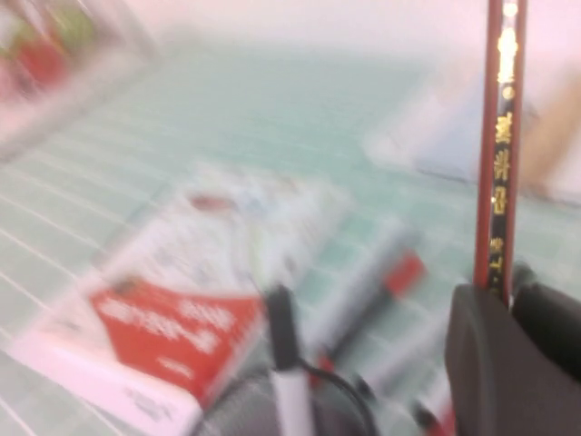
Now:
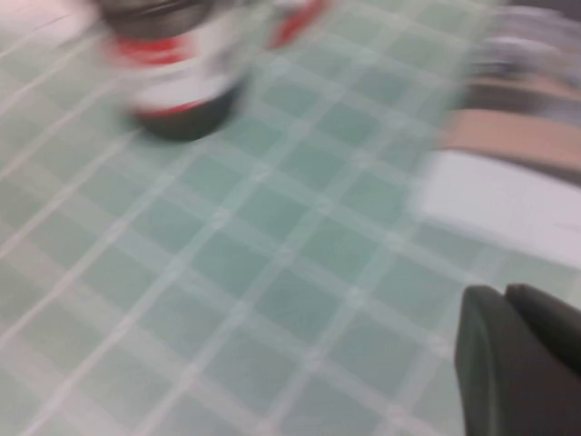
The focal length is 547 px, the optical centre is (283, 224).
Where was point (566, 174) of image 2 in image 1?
out of view
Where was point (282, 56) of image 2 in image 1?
out of view
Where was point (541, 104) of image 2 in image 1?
out of view
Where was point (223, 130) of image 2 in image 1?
out of view
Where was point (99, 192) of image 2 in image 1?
out of view
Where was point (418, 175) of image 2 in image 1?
out of view
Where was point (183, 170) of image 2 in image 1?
out of view
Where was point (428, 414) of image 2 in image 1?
out of view
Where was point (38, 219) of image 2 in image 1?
out of view
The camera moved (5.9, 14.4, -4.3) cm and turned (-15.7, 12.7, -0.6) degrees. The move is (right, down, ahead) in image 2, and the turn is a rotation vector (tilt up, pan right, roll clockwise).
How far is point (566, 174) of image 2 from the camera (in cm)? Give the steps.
Same point in image 1: out of view, so can't triangulate
Estimated depth ≈ 23.6 cm
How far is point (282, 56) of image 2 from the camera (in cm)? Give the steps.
Same point in image 1: out of view, so can't triangulate
Estimated depth ≈ 30.5 cm
